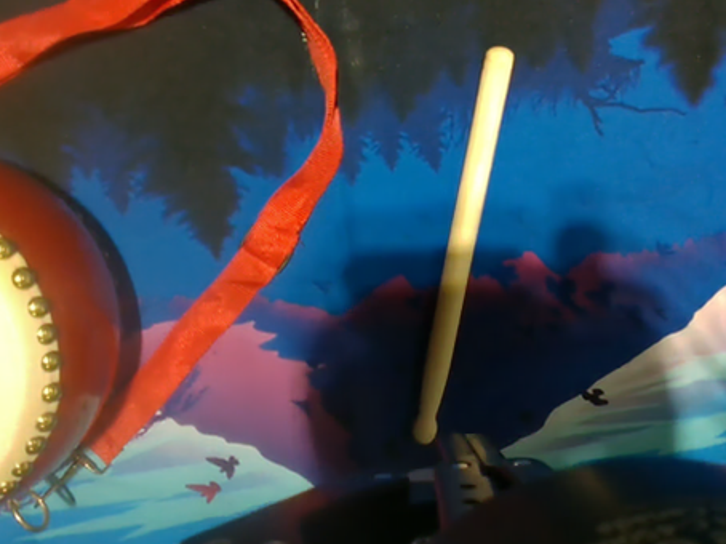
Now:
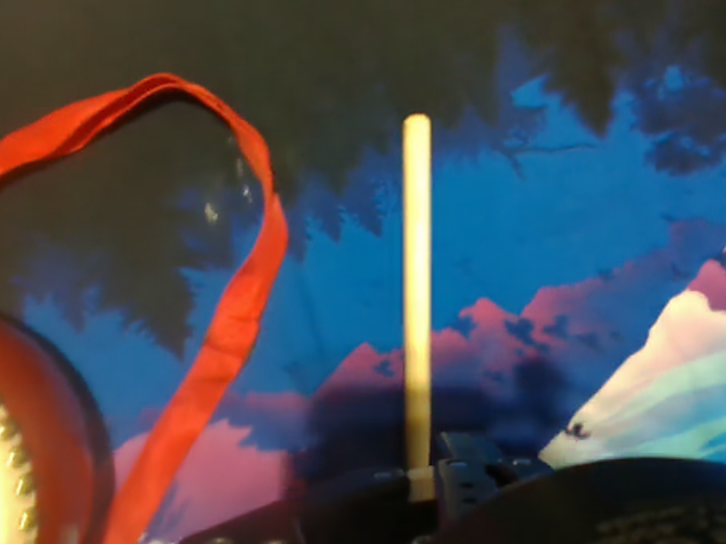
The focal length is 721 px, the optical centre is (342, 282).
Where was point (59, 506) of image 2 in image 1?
[84, 379]
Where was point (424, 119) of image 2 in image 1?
[508, 53]
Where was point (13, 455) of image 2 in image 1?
[42, 332]
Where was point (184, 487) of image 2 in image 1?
[202, 379]
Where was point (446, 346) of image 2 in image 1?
[482, 292]
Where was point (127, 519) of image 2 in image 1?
[146, 394]
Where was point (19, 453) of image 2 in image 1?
[49, 332]
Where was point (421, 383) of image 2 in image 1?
[449, 325]
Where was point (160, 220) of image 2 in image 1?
[217, 113]
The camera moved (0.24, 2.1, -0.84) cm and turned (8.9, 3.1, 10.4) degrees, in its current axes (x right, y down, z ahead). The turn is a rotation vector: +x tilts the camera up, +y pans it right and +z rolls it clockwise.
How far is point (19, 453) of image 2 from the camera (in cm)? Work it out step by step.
Same point in image 1: (49, 332)
Lens distortion: small
With the camera's turn undone = (49, 332) rotated by (-8.9, -3.1, -10.4) degrees = (18, 508)
Disparity in y = 508 - 453 = 55 px
Pixels from centre = 508 - 282 = 226 px
Depth = (focal length * move down - pixels from centre * move ahead) / disparity = (721 * 2.1 - 226 * (-0.84)) / 55 = (1514.1 - (-189.84)) / 55 = 1703.94 / 55 = 31.0 cm
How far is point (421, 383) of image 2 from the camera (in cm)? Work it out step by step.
Same point in image 1: (449, 325)
Lens distortion: small
With the camera's turn undone = (449, 325) rotated by (-8.9, -3.1, -10.4) degrees = (428, 421)
Disparity in y = 421 - 383 = 38 px
Pixels from centre = 421 - 282 = 139 px
Depth = (focal length * move down - pixels from centre * move ahead) / disparity = (721 * 2.1 - 139 * (-0.84)) / 38 = (1514.1 - (-116.76)) / 38 = 1630.86 / 38 = 42.9 cm
